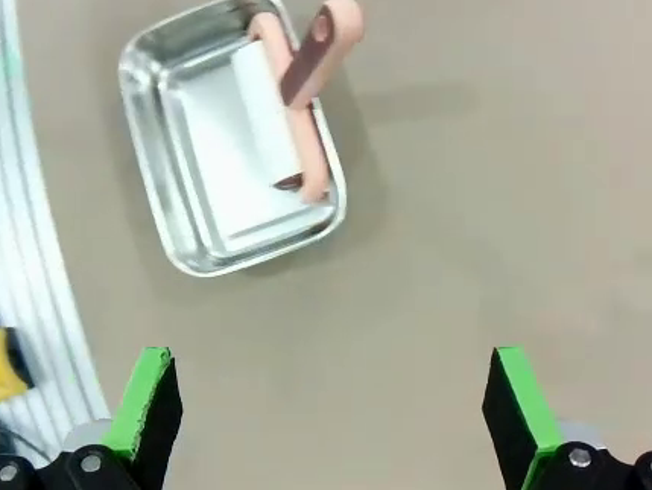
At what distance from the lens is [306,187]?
0.36 m

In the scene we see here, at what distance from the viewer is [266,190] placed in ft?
1.35

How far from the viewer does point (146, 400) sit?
0.375ft

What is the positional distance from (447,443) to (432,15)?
0.33m

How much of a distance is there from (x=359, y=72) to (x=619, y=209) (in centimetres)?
23.0

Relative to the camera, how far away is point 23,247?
0.59 metres

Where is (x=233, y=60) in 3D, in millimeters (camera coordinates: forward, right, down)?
(377, -67, -132)

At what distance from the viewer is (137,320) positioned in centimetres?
42.3

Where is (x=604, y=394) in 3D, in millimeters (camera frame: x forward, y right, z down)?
(389, 220, 121)

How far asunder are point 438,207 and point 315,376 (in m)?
0.16

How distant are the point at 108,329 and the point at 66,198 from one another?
115mm

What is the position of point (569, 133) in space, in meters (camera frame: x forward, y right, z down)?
(0.390, 0.187, -0.085)

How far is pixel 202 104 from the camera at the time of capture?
417 millimetres

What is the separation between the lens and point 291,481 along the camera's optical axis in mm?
412

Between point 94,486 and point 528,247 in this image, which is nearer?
point 94,486

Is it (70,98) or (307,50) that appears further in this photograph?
(70,98)

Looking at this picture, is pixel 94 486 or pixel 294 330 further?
pixel 294 330

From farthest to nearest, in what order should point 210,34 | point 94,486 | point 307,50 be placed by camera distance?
point 210,34, point 307,50, point 94,486

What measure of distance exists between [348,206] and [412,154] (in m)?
0.06

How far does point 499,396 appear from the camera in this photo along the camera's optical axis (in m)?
0.12

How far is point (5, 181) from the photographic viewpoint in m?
0.59

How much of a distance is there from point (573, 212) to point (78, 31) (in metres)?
0.44

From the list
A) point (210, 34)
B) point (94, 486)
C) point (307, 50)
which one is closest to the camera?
point (94, 486)
